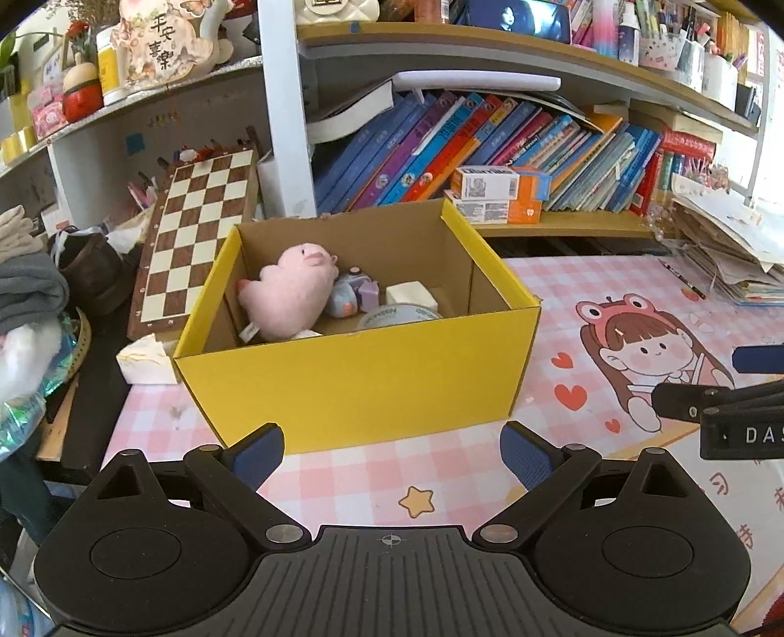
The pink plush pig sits thirty-four centimetres from the camera.
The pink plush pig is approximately seven centimetres in width.
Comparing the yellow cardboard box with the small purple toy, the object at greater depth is the small purple toy.
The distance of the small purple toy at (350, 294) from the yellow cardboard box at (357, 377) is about seventeen centimetres.
